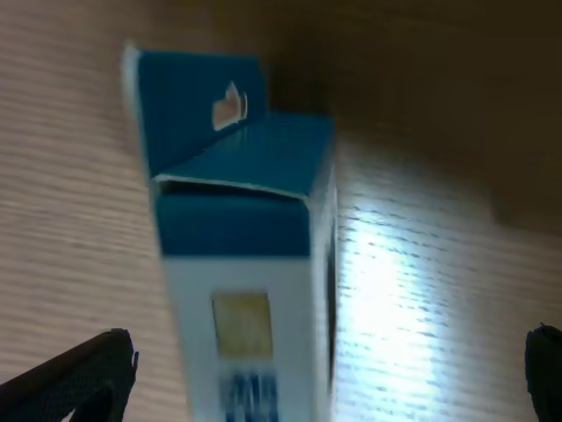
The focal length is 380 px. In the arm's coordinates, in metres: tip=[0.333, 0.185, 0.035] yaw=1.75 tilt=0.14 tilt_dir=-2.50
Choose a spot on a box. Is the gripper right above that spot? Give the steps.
Box: at (242, 235)
Going straight down, the gripper lands at: (344, 265)
Error right in the picture ≈ -0.009 m
Error up in the picture ≈ 0.044 m
Picture right, in the arm's axes = (cos(yaw), sin(yaw)) = (cos(1.75), sin(1.75)) = (-0.178, 0.984)
Picture up, in the arm's axes = (-sin(yaw), cos(yaw)) = (-0.984, -0.178)
Move = error right * picture right + error up * picture up = -0.009 * (-0.178, 0.984) + 0.044 * (-0.984, -0.178) = (-0.042, -0.017) m
New position = tip + move = (0.333, 0.185) + (-0.042, -0.017) = (0.291, 0.168) m
Distance to move = sqrt((-0.042)^2 + (-0.017)^2) = 0.045 m
Lined up (within 0.02 m)? 0.045 >= 0.02, so no
